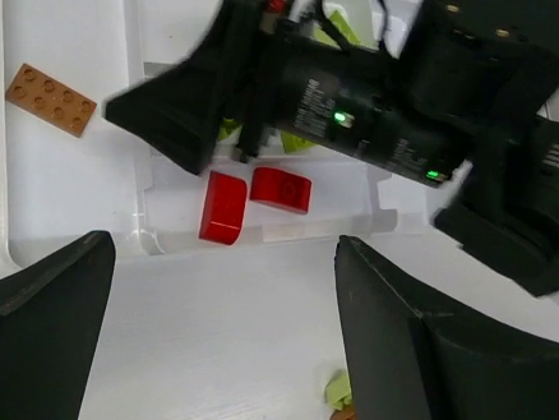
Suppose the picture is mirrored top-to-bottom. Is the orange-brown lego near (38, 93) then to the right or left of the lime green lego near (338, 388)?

left

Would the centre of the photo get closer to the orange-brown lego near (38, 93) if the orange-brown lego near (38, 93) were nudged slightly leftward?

no

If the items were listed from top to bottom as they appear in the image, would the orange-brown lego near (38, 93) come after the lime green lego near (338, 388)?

no

